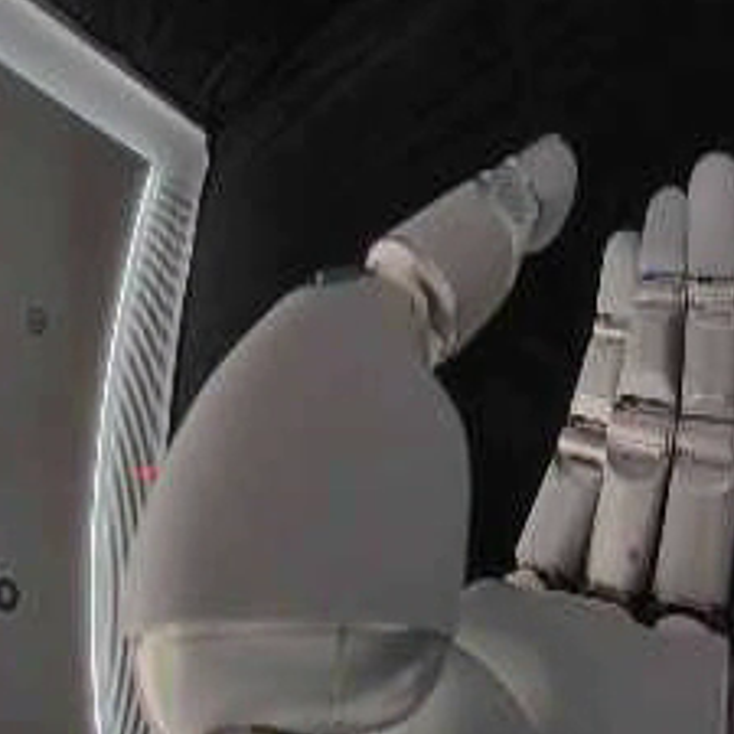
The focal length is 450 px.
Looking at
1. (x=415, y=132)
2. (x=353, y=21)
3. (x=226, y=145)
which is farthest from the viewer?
(x=226, y=145)

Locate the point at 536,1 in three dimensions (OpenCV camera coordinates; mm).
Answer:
(306, -588, 712)

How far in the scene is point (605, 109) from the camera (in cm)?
58.7

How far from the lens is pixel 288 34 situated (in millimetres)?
1357

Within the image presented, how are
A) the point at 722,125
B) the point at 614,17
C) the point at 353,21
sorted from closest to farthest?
the point at 722,125, the point at 614,17, the point at 353,21

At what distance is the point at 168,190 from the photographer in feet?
5.133

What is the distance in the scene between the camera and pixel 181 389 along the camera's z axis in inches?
56.72

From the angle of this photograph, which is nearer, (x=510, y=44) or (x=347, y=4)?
(x=510, y=44)

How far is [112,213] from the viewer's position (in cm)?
141.9

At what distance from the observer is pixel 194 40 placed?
4.601 ft

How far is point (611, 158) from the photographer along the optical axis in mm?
569

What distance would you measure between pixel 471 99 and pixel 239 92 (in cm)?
114.8

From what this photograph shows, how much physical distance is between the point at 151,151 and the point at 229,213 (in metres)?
0.464

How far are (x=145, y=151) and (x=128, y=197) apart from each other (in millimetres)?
166

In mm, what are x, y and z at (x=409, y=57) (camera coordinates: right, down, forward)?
(74, -582, 942)

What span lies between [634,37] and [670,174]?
236 millimetres

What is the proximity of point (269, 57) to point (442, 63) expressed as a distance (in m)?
0.853

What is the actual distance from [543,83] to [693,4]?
0.294m

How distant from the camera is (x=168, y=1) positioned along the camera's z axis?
1.275 meters

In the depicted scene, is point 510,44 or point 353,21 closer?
point 510,44

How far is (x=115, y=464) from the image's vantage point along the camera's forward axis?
1314 millimetres

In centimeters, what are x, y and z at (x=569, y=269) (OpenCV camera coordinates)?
(29.5, -11.7, 59.6)
